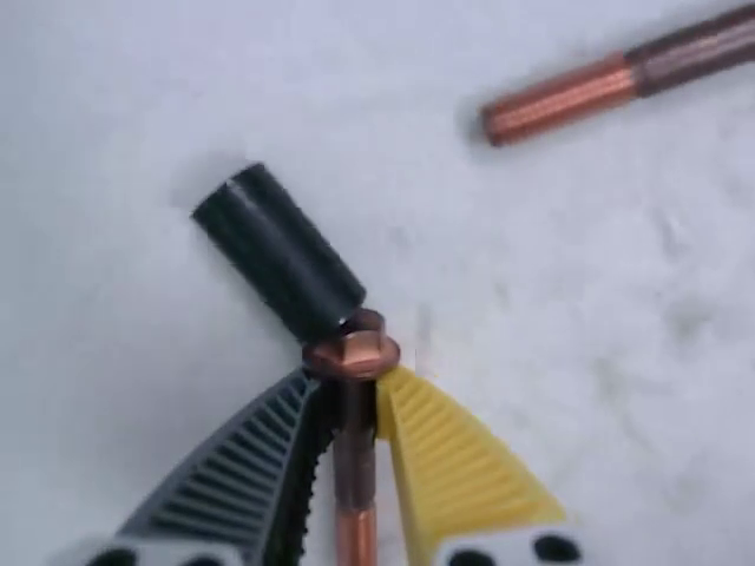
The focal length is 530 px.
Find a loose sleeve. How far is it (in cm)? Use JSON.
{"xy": [277, 250], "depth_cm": 11.1}
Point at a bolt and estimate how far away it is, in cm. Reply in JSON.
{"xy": [352, 497], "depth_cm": 12.3}
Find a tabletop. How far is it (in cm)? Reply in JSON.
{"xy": [590, 296], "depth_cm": 12.3}
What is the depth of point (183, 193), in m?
0.120
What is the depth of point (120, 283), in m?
0.125
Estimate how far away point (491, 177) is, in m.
0.117
